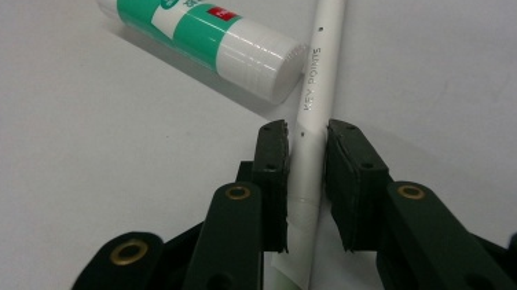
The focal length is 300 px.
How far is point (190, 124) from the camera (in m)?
0.125
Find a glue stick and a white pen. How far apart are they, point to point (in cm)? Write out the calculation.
Glue stick: pixel (255, 57), depth: about 10.7 cm
White pen: pixel (293, 263), depth: about 7.9 cm
Offset in the image plane: about 6.2 cm
Depth offset = 10.7 - 7.9 = 2.8 cm
Distance = sqrt(offset in the image plane^2 + depth offset^2) = sqrt(6.2^2 + 2.8^2) = 6.8 cm
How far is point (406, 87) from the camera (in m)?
0.124
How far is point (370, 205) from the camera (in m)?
0.070
